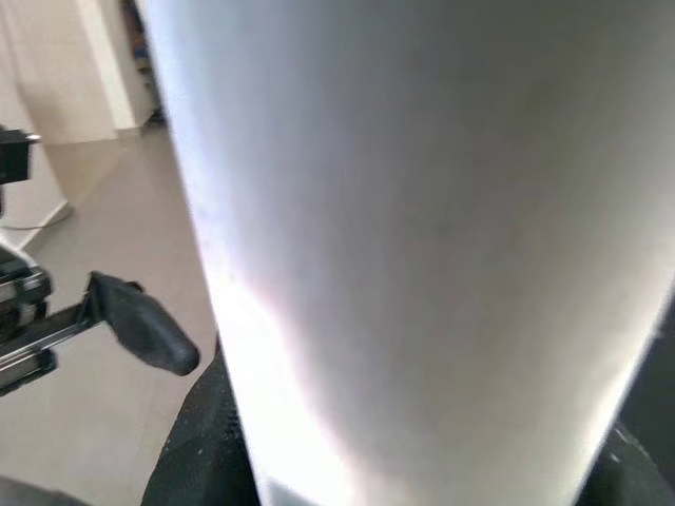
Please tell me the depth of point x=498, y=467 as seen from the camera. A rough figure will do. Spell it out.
Six centimetres.
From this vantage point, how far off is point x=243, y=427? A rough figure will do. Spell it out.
Seven centimetres.
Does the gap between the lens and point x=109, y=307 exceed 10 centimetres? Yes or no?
Yes.
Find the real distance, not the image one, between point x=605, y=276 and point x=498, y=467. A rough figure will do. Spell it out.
Three centimetres.
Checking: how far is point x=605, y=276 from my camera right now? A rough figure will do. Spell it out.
Five centimetres.
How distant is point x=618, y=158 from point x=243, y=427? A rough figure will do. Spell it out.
Six centimetres.
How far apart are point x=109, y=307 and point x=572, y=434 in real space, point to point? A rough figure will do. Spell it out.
Twenty centimetres.
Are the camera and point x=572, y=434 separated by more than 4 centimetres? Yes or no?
Yes.
